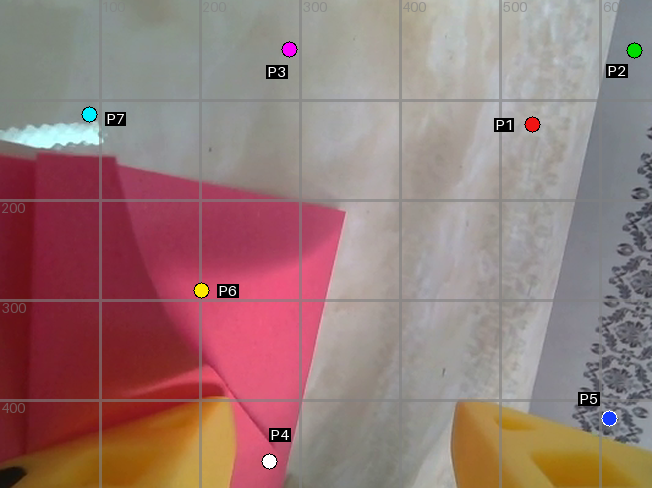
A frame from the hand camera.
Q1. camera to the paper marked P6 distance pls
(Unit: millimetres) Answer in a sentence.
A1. The range from the camera to the paper marked P6 is 87 mm.

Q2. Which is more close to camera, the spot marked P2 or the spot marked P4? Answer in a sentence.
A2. Of the spot marked P4 and the spot marked P2, the one nearer the lens is the spot marked P4.

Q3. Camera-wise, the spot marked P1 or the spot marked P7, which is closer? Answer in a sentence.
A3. Between the spot marked P7 and the spot marked P1, the nearer to the camera turns out to be the spot marked P7.

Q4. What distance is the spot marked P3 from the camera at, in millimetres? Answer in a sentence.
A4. The camera sees the spot marked P3 at a depth of 92 mm.

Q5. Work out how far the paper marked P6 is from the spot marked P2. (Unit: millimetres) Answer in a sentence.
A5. Measured in 3D, the distance from the paper marked P6 to the spot marked P2 is 499 mm.

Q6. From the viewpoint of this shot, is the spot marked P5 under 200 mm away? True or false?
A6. False.

